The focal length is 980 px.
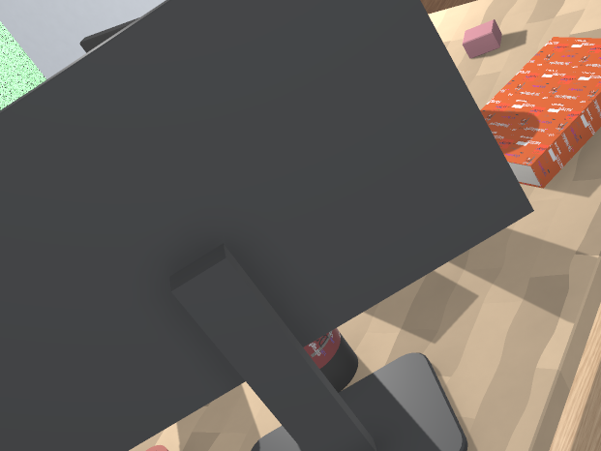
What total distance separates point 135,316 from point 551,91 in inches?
24.84

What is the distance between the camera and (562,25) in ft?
4.595

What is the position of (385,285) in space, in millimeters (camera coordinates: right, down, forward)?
(76, 54, 880)

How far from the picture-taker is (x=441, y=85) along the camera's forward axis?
798mm

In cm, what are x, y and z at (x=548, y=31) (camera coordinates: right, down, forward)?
(35.4, -27.7, 141.0)

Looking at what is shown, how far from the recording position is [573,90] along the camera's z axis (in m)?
1.192

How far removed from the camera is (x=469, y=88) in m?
1.406

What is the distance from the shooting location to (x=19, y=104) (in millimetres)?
747

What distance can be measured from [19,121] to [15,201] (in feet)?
0.228

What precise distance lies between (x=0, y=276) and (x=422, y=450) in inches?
16.27

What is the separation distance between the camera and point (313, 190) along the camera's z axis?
823mm

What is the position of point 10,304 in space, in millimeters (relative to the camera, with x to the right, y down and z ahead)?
(-247, 67, 827)

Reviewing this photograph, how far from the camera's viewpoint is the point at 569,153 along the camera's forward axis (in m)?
1.149

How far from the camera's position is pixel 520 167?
3.759 feet

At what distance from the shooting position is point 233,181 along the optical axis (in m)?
0.807

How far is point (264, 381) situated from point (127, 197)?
0.691 ft

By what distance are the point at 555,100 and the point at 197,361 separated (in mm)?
579

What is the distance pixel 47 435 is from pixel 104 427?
0.051m
